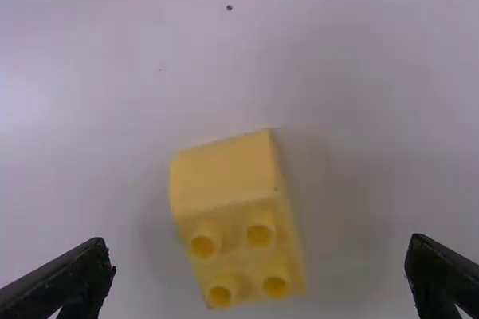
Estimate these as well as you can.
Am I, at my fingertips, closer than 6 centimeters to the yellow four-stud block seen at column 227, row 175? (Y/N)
Y
